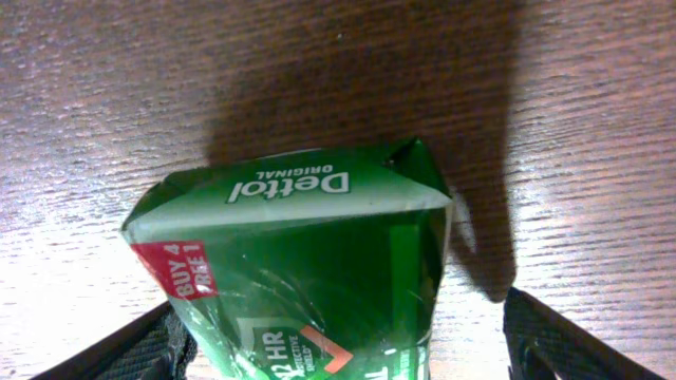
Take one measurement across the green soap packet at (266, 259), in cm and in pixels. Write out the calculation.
True span ≈ 5.0 cm
Opposite edges: (141, 259), (443, 259)
Span in pixels = 443 − 141 = 302 px
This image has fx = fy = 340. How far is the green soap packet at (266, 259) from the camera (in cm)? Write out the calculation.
Depth = focal length × true span ÷ span in pixels = 340 × 5.0 ÷ 302 = 5.6 cm
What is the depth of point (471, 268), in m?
0.10
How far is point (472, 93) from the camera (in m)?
0.07
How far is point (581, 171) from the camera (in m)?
0.08
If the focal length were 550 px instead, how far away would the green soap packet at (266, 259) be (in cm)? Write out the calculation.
Depth = focal length × true span ÷ span in pixels = 550 × 5.0 ÷ 302 = 9.1 cm
